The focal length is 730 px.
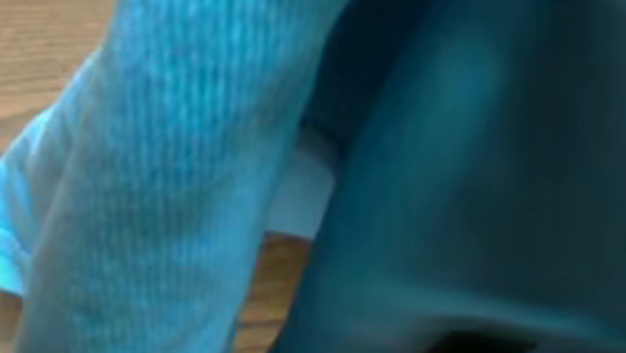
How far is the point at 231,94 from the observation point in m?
0.059

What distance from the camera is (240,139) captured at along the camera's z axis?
6.3 cm

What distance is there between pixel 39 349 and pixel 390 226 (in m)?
0.040

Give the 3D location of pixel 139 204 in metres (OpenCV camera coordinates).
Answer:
(-0.016, 0.003, 0.065)

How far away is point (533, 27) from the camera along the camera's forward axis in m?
0.058

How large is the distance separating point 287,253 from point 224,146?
29.2 cm

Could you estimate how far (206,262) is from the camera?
71mm

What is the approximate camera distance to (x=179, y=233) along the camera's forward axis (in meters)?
0.068

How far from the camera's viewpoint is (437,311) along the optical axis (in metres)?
0.089

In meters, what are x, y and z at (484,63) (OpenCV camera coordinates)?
(0.014, -0.010, 0.064)

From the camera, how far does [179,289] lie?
0.072 metres

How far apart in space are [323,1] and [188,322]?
3.7cm

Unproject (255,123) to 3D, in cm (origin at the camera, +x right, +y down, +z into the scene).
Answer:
(-0.5, -0.5, 6.2)

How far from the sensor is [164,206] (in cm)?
6.5

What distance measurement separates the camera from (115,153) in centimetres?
6.3
